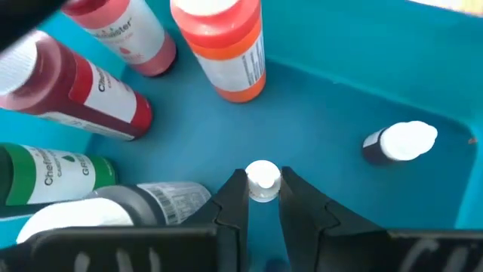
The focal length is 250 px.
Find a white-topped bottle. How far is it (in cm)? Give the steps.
Pixel: (264, 174)
Edges: (261, 160), (267, 201)
Size in pixels = sqrt((267 - 261)^2 + (201 - 160)^2) = 41 px
Real size: about 1.7 cm
Distance = focal length * real size / size in pixels = 250 * 1.7 / 41 = 10.4 cm
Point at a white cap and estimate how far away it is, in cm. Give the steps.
Pixel: (408, 138)
Edges: (407, 122), (411, 159)
Size in pixels = sqrt((411 - 407)^2 + (159 - 122)^2) = 37 px
Real size: about 1.8 cm
Distance = focal length * real size / size in pixels = 250 * 1.8 / 37 = 12.2 cm
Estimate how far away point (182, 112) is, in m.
0.174
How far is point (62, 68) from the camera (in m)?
0.099
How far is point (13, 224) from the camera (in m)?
0.132
